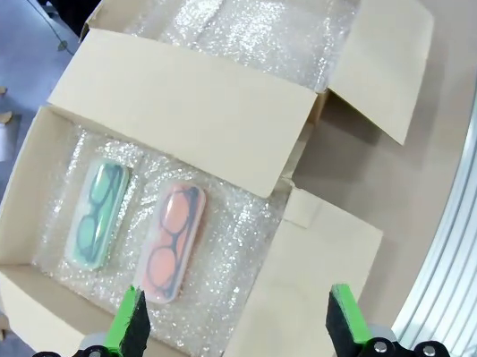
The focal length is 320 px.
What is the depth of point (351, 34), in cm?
31.9
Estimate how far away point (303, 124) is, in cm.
35.8
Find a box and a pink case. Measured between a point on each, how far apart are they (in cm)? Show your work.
Box: pixel (130, 88), depth ≈ 37.3 cm
Pink case: pixel (166, 251), depth ≈ 43.5 cm
Difference across the image ≈ 21.2 cm
Depth difference = 43.5 − 37.3 = 6.2 cm
Total distance = √(difference across the image² + depth difference²) = √(21.2² + 6.2²) = 22.1 cm
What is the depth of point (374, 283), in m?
0.381
